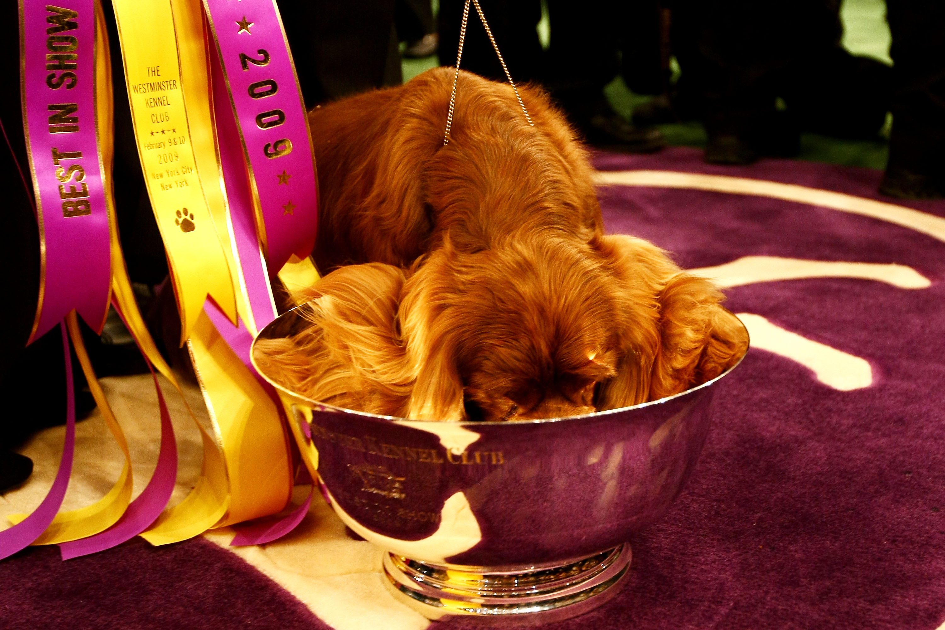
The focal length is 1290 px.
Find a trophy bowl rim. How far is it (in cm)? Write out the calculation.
Position in the image: (472, 423)
Edges: (253, 366), (737, 366)
Size in pixels = 737 − 253 = 484 px
Physical size ≈ 35.0 cm
Distance from the camera = focal length × physical size ÷ size in pixels = 1290 × 35.0 ÷ 484 = 93.3 cm
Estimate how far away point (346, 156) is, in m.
1.24
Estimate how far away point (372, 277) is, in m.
1.05
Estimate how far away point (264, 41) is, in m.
1.10
